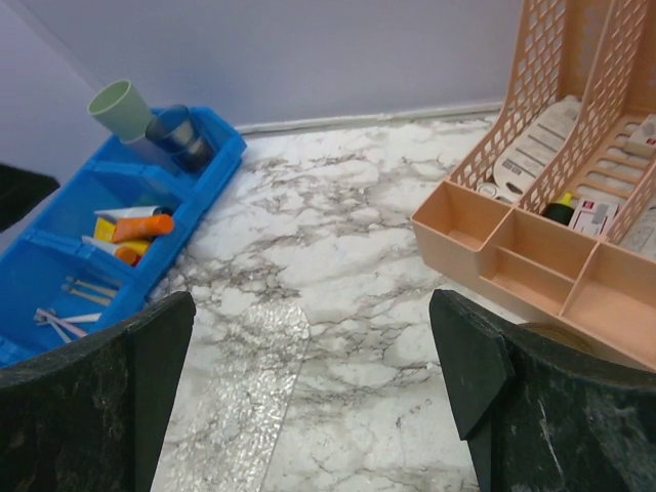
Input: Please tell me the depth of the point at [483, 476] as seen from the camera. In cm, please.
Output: 10.3cm.
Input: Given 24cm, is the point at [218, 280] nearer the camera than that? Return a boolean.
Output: False
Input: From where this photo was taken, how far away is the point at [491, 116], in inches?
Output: 23.7in.
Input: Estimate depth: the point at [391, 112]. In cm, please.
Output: 69.2cm.
